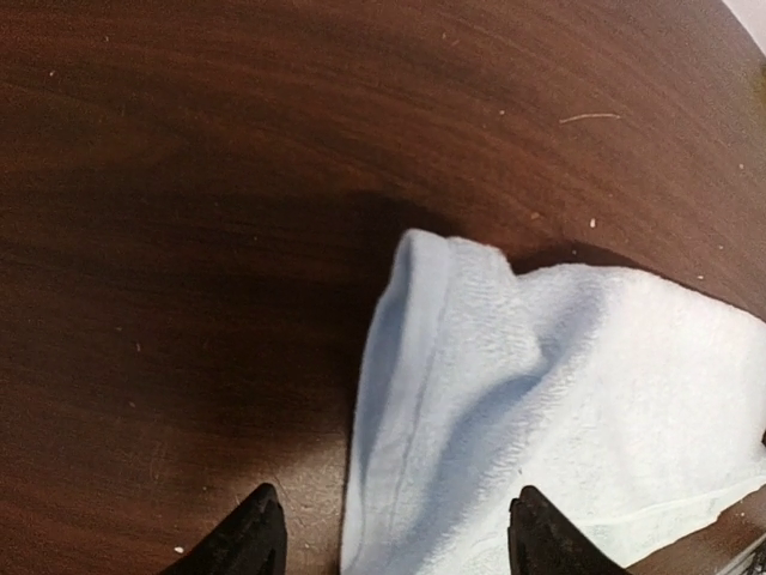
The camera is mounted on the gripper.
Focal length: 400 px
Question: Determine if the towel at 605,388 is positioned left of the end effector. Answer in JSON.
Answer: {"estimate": false}

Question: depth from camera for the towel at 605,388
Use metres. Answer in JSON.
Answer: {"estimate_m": 0.176}

